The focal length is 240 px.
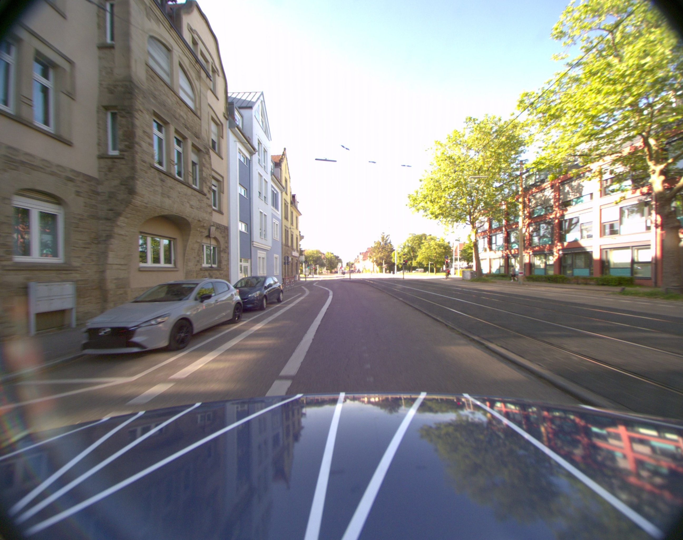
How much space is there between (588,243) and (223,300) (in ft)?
92.1

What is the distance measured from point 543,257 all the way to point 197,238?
32.1 m

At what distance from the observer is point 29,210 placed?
20.5 ft

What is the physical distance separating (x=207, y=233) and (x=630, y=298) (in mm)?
22958

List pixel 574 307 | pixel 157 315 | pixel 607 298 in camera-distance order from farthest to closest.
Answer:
pixel 607 298 → pixel 574 307 → pixel 157 315

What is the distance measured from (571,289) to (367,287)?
14.8m

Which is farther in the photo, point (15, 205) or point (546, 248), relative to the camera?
point (546, 248)

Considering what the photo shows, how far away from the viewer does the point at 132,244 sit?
8608mm

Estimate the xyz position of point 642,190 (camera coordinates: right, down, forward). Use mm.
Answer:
(20858, -5728, 16713)

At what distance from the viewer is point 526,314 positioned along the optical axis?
24.4 feet

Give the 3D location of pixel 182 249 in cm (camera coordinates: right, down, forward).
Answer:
(-756, -109, 1131)

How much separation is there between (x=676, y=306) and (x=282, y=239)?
29132mm

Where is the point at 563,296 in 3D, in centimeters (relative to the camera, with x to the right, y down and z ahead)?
(1192, 130, 1296)

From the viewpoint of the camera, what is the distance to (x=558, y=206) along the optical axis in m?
23.3

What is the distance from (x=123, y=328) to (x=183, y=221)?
288 inches

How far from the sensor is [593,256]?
20.0 m

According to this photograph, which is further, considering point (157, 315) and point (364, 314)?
point (364, 314)

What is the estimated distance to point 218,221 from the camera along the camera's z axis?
49.0 ft

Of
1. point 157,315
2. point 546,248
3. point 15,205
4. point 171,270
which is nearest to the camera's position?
point 157,315

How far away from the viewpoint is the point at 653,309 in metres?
8.79

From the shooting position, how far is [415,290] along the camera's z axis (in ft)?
51.8

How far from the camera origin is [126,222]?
8047 millimetres

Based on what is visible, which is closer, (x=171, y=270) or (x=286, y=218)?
(x=171, y=270)
